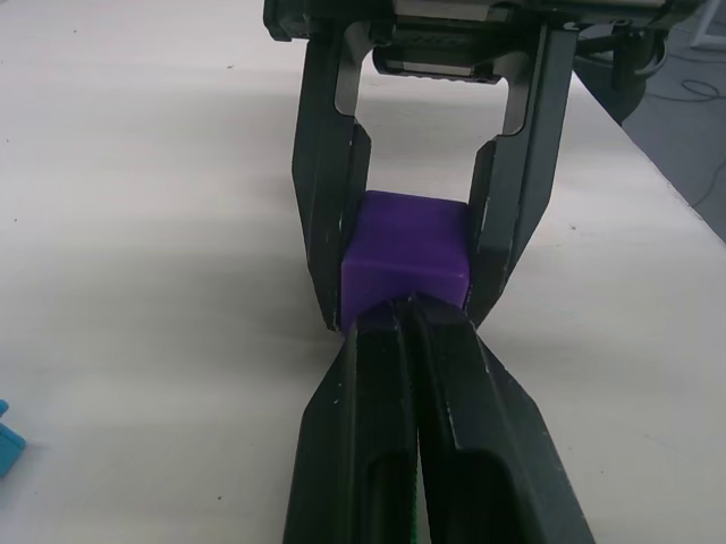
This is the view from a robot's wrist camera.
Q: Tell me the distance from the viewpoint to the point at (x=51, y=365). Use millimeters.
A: approx. 106 millimeters
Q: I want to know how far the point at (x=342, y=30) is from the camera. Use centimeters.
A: approx. 9.5 centimeters
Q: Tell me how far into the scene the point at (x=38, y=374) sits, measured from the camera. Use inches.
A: approx. 4.1 inches
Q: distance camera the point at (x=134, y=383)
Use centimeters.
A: approx. 10.3 centimeters
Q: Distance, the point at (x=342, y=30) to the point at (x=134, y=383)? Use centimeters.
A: approx. 9.3 centimeters
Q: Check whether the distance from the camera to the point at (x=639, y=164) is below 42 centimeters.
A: yes
